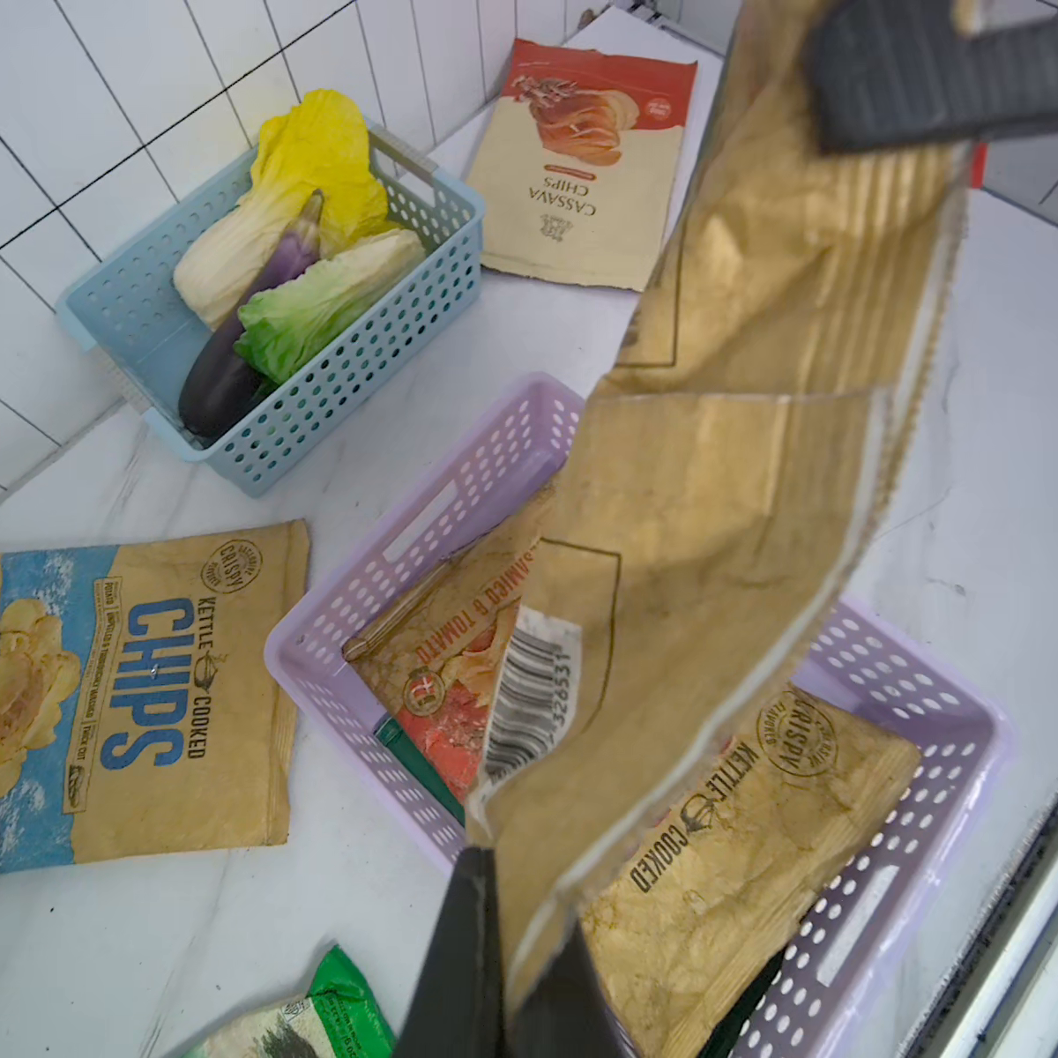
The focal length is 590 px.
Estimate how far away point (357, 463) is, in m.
0.478
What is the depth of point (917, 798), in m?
0.326
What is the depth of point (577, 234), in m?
0.540
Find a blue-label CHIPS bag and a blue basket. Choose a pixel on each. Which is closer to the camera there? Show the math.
Blue-label CHIPS bag: at (87, 733), depth ≈ 39.7 cm
Blue basket: at (129, 317), depth ≈ 50.5 cm
Compare the depths: 39.7 < 50.5
Closer to the camera: blue-label CHIPS bag
